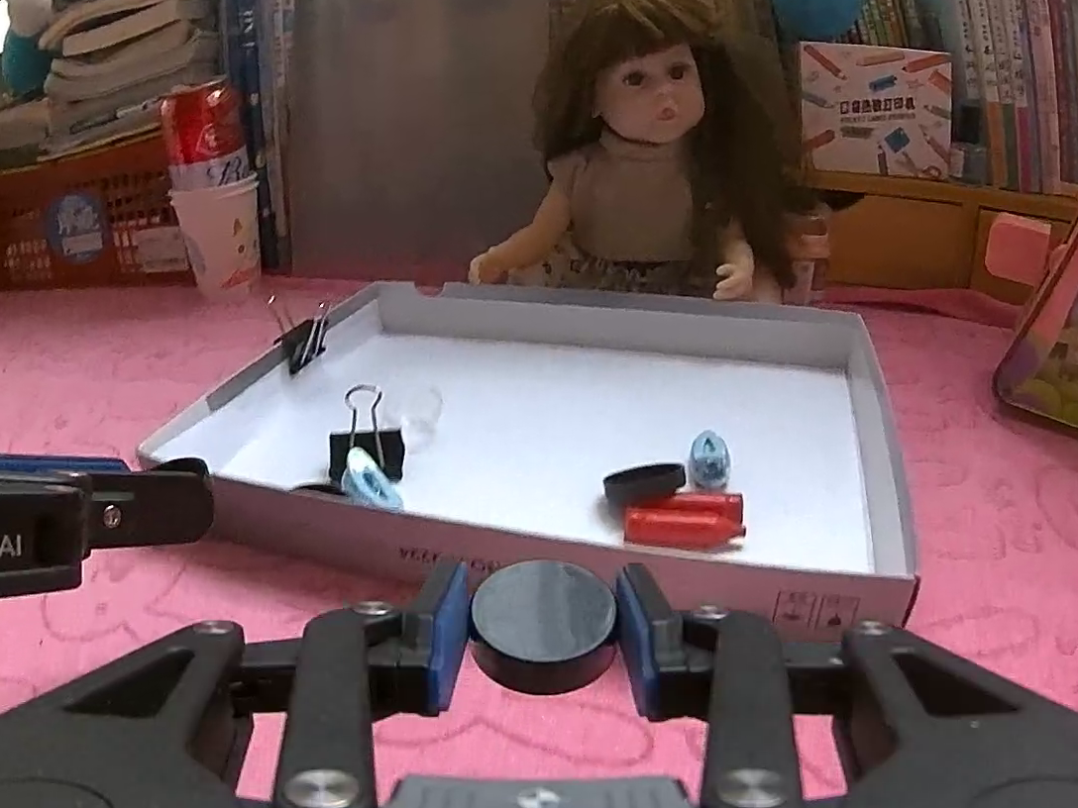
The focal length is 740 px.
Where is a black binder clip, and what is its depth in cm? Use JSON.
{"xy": [386, 446], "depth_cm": 32.1}
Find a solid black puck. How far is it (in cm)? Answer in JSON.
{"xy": [540, 616], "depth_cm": 11.9}
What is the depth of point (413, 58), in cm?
54.2
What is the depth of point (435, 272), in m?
0.57
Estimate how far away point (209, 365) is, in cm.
44.9
